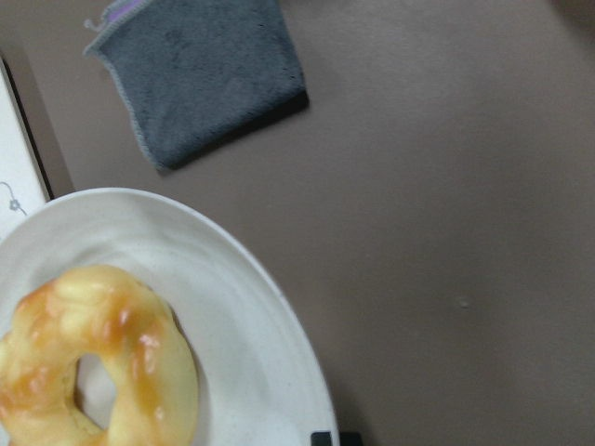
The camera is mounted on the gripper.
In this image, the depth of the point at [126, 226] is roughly 20 centimetres.
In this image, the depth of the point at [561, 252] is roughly 24 centimetres.
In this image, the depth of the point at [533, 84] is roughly 25 centimetres.
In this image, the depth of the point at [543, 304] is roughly 24 centimetres.
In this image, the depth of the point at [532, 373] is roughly 24 centimetres.
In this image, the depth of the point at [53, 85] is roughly 35 centimetres.
